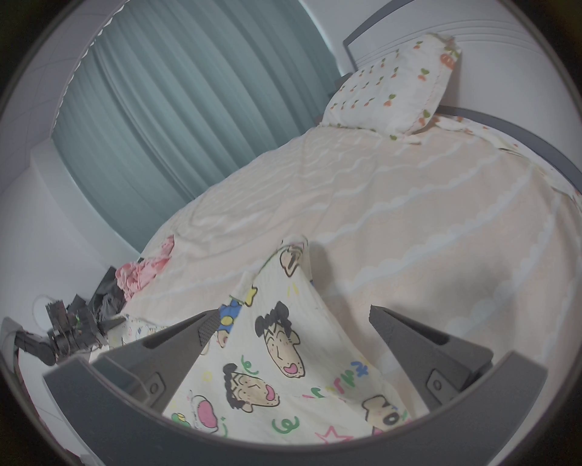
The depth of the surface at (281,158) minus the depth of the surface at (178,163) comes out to -0.534m.
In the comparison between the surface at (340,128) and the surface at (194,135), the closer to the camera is the surface at (340,128).
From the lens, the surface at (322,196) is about 0.269m away.
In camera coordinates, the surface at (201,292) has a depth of 0.241m.
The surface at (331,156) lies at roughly 0.383m from the camera.
